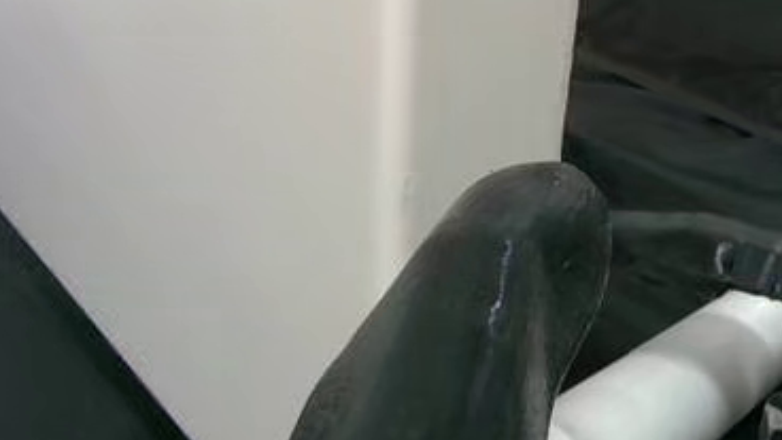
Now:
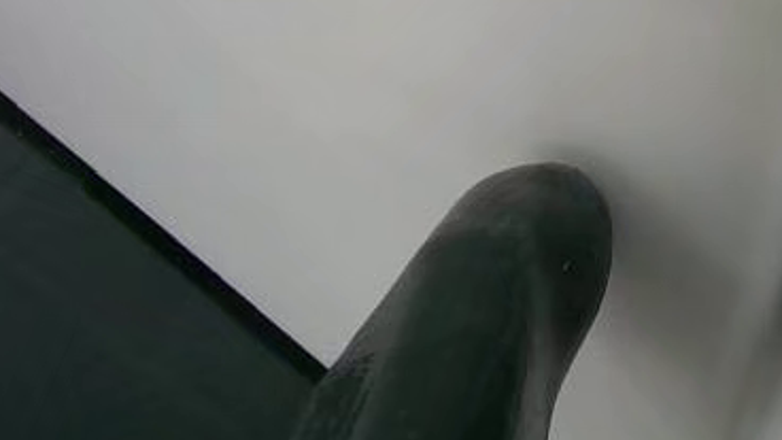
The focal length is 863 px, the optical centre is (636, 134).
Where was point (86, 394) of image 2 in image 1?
out of view
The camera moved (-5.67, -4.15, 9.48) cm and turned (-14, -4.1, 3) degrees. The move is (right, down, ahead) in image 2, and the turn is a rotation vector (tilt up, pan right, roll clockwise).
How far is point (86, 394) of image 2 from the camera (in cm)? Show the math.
Match in image 1: out of view, so can't triangulate
Estimated depth ≈ 19.0 cm
